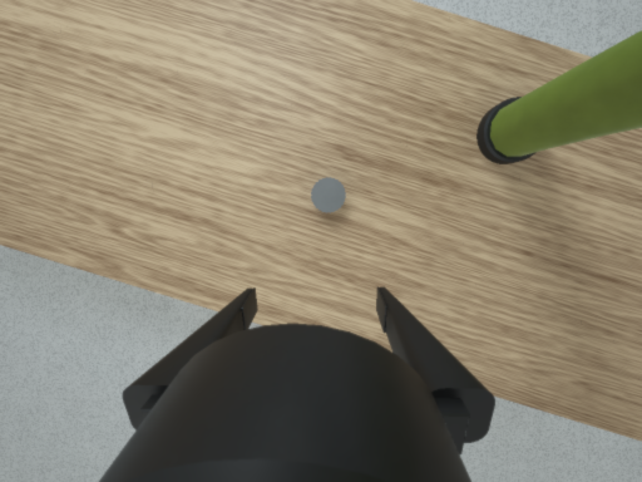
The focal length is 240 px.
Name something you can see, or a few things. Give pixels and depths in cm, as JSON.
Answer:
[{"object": "cap", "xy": [327, 195], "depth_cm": 35.8}]

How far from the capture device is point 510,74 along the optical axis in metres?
0.355

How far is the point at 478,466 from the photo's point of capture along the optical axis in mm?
1392

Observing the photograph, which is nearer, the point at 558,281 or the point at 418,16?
the point at 418,16

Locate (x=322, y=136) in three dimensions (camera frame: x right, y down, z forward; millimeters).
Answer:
(3, -162, 375)

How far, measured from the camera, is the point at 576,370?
0.410 meters

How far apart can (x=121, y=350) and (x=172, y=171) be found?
1.522 meters

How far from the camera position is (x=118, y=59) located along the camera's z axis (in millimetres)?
371

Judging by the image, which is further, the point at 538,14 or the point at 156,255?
the point at 538,14

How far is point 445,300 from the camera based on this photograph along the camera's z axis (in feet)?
1.318

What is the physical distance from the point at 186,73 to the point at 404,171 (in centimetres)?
36.7

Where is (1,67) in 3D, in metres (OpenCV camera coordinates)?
(-0.499, -0.271, 0.378)

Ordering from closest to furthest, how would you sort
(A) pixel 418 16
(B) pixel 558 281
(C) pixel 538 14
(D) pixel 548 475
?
(A) pixel 418 16, (B) pixel 558 281, (C) pixel 538 14, (D) pixel 548 475

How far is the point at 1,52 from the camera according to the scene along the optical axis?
375mm

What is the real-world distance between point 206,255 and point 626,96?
1.630 feet

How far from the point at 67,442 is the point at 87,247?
1.967m

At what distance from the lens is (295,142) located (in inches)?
14.87

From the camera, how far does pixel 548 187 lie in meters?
0.374
